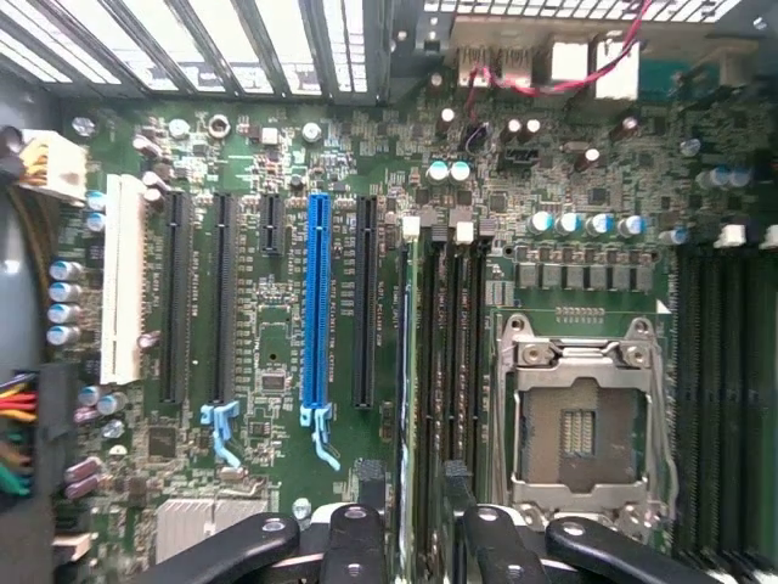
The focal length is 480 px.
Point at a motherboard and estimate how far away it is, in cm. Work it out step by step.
Pixel: (336, 303)
Edges: (50, 334), (747, 334)
Span in pixels = 747 - 50 = 697 px
Physical span ~ 30.8 cm
Distance = focal length * physical span / span in pixels = 480 * 30.8 / 697 = 21.2 cm
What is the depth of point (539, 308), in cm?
21.4
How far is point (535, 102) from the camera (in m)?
0.210
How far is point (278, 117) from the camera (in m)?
0.214
